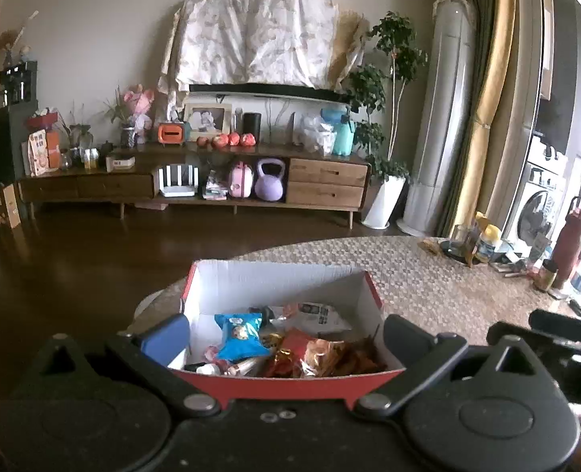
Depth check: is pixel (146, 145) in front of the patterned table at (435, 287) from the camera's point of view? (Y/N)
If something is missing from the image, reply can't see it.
N
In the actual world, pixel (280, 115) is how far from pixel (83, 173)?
approximately 1.40 m
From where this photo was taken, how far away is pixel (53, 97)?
approximately 1.56 m
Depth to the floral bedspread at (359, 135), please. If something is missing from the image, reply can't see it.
can't see it
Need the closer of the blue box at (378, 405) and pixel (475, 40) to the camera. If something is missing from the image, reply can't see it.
can't see it
